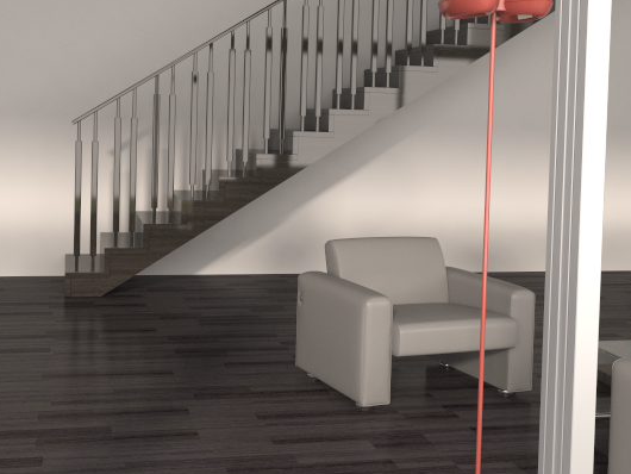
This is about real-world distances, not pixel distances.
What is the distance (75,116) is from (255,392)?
4068 mm

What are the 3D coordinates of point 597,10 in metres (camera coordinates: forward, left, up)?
(2.21, -0.60, 0.48)

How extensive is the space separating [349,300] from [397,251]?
0.73 metres

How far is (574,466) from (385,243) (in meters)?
3.36

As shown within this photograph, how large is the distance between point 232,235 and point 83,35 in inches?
80.7

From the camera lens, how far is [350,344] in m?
4.99

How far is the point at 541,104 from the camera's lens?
944 centimetres

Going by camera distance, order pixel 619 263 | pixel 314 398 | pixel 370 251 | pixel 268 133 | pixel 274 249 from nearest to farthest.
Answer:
pixel 314 398 < pixel 370 251 < pixel 268 133 < pixel 274 249 < pixel 619 263

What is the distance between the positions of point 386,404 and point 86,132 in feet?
14.5

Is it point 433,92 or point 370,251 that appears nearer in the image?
point 370,251

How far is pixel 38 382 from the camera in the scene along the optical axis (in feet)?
17.4

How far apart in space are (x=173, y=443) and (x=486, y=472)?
4.18ft

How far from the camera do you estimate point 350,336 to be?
4.98m

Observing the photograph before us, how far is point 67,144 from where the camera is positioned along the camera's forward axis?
8.54m

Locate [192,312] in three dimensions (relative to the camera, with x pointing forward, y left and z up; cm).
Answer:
(724, 84, -51)

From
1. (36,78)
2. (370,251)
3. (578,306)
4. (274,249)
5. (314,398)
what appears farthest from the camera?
(274,249)

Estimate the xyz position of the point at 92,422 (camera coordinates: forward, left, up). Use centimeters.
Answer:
(468, 97, -80)

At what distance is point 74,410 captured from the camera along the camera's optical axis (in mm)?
4858

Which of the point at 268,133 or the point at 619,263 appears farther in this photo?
the point at 619,263

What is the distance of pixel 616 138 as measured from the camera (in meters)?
9.65

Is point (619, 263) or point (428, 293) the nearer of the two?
point (428, 293)

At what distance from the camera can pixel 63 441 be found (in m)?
4.41

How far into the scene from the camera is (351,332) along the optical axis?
4973 mm
